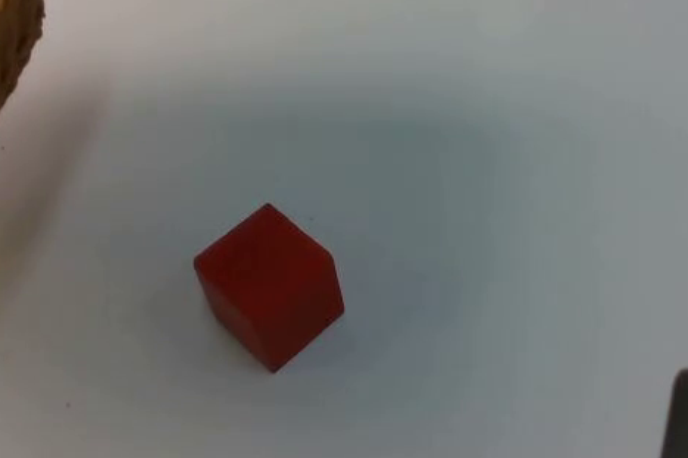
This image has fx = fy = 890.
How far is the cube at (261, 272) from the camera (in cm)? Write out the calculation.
Actual size ~ 6.8 cm
Edge pixels: (226, 233), (317, 335)
Size in pixels = sqrt((317 - 226)**2 + (335 - 233)**2) = 137 px
Distance = focal length * actual size / size in pixels = 890 * 6.8 / 137 = 44.2 cm
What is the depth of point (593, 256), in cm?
46.8
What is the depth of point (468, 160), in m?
0.518
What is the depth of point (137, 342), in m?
0.457
